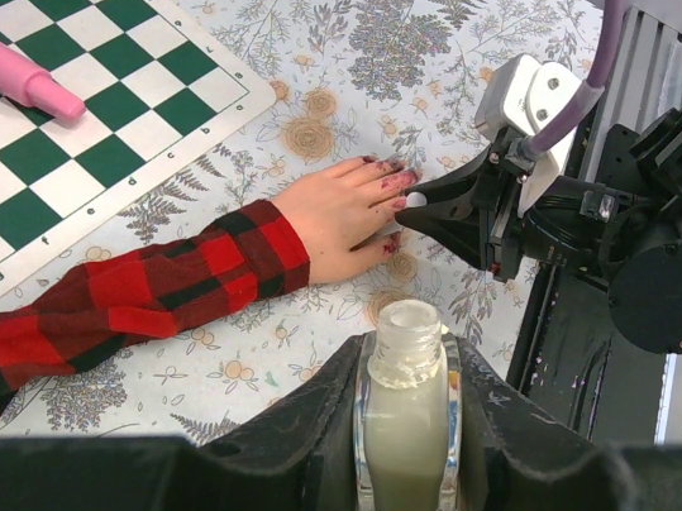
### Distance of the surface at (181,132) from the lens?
The camera is 47.6 cm from the surface at (181,132).

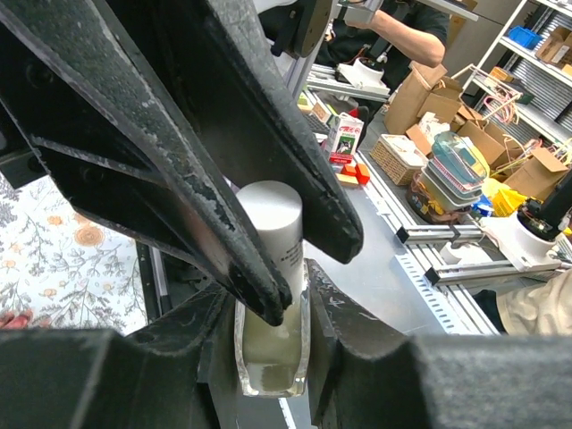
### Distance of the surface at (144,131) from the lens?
The camera is 7.0 cm from the surface at (144,131).

